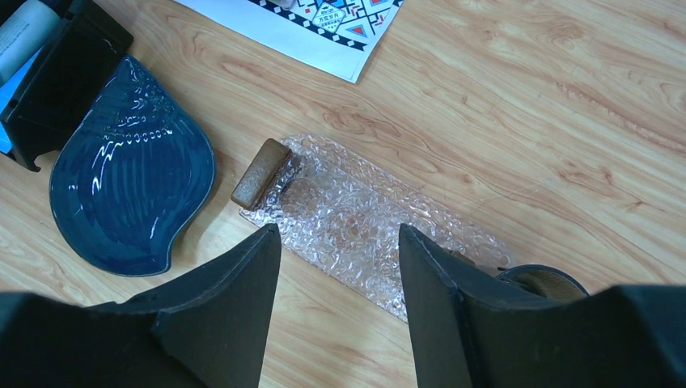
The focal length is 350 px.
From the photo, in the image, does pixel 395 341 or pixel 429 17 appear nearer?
pixel 395 341

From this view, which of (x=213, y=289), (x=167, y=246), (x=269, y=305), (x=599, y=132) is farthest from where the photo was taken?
(x=599, y=132)

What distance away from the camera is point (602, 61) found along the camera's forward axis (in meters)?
0.36

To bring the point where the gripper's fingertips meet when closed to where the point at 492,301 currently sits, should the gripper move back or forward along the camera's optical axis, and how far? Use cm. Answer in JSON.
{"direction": "back", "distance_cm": 8.1}

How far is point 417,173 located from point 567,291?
0.542 feet

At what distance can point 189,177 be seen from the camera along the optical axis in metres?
0.33

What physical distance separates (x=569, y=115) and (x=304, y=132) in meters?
0.27

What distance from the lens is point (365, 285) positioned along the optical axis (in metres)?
0.34

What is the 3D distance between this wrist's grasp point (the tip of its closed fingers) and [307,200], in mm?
195

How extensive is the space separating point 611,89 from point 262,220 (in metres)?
0.38

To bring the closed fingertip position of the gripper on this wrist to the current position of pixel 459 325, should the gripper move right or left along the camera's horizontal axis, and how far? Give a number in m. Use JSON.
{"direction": "right", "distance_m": 0.031}

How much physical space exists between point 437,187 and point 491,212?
5.9 centimetres

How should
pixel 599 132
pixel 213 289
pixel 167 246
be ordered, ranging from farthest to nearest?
pixel 599 132, pixel 167 246, pixel 213 289

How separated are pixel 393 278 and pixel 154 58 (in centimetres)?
34.5

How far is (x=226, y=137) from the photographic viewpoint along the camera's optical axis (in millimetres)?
363

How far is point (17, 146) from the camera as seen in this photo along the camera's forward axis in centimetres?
31.5

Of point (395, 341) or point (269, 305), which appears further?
point (395, 341)

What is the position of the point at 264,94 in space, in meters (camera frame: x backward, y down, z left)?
(-0.367, -0.104, 0.079)

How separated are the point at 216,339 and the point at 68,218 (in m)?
0.34

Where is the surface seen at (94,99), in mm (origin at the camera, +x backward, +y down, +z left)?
(-352, -95, 251)

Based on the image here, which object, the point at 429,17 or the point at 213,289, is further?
the point at 429,17

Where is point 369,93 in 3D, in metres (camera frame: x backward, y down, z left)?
(-0.364, -0.103, -0.031)

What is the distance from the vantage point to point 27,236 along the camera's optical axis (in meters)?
0.36

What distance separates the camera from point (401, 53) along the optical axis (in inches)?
14.45

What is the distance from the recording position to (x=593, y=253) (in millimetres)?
337

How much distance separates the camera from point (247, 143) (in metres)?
0.36

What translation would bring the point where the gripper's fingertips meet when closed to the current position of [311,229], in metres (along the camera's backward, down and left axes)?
(-0.193, 0.019, 0.021)
